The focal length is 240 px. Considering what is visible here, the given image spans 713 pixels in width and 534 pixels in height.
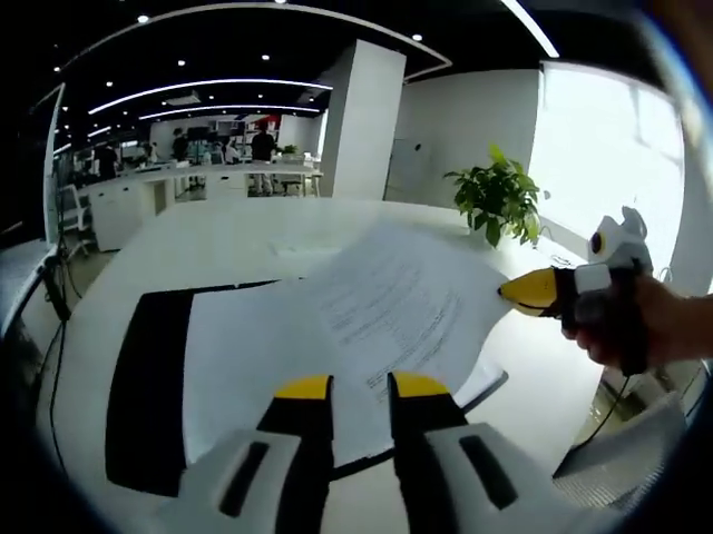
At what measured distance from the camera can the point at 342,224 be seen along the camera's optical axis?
29.06 inches

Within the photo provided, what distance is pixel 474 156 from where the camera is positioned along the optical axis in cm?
238.7

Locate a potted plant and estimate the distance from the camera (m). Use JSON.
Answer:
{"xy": [498, 200], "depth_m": 0.666}

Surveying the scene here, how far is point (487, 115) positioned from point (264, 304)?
3111 millimetres

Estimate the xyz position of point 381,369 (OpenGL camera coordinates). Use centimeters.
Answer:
(2.5, -11.5, -24.4)

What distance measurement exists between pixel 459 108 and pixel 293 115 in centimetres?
501.8

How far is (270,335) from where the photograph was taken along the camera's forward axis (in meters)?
0.270

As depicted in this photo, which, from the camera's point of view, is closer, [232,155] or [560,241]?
[560,241]

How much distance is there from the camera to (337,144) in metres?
2.588

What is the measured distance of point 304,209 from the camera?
83.9 centimetres

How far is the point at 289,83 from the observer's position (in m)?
3.918

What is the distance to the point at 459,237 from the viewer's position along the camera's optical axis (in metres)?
0.829

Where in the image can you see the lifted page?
(401, 302)

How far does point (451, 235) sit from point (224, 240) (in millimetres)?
756

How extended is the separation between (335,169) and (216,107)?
5.052 meters

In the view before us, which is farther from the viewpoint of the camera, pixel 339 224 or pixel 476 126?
pixel 476 126

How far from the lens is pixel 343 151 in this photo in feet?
8.567

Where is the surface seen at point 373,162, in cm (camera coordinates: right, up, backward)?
(18.7, 137.1, -287.9)

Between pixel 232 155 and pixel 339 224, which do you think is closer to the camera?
pixel 339 224
